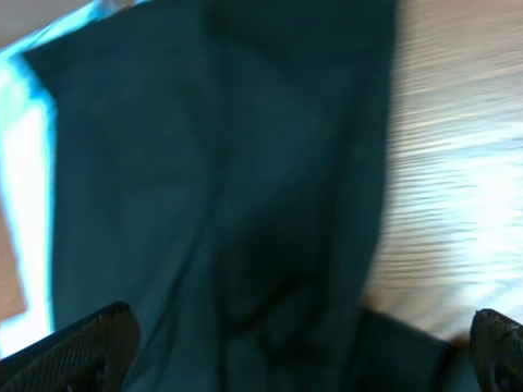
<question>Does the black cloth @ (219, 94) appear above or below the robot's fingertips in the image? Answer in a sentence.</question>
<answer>In the image, the black cloth @ (219, 94) is above the robot's fingertips.</answer>
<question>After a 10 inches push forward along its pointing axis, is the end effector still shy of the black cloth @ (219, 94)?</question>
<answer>No.</answer>
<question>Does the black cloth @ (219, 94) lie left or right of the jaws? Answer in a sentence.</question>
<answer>To grasp the black cloth @ (219, 94), the jaws have to slide left.</answer>
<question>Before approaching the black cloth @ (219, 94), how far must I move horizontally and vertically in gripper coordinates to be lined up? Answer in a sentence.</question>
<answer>To line the gripper up with the black cloth @ (219, 94) in its own frame, it should move 2.4 inches left and 1.0 inches up.</answer>
